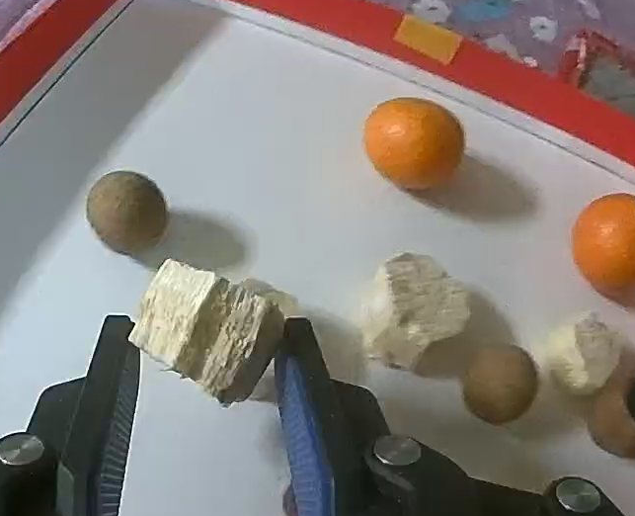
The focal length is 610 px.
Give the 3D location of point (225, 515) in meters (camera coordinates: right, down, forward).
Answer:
(-0.020, 0.062, 0.137)

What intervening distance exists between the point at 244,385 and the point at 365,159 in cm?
11.9

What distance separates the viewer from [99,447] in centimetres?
8.0

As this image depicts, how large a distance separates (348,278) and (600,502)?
115mm

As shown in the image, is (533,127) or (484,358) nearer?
(484,358)

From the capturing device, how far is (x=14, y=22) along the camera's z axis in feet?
0.687

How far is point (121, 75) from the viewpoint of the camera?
20.2 centimetres

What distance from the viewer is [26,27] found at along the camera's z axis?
0.170 metres

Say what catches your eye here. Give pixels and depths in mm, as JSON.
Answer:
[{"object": "tray", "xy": [13, 62], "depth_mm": 169}, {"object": "pale chunk", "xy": [208, 327], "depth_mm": 104}]

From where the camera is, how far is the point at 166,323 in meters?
0.104

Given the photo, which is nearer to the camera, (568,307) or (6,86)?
(6,86)

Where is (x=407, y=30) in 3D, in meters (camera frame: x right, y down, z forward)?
(0.038, -0.088, 0.226)

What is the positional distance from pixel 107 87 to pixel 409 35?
11.8 cm

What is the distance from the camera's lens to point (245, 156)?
197mm

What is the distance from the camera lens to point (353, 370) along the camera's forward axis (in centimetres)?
16.5

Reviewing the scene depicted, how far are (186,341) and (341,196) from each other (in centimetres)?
10.6

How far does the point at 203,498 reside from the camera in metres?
0.137

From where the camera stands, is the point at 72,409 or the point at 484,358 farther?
the point at 484,358
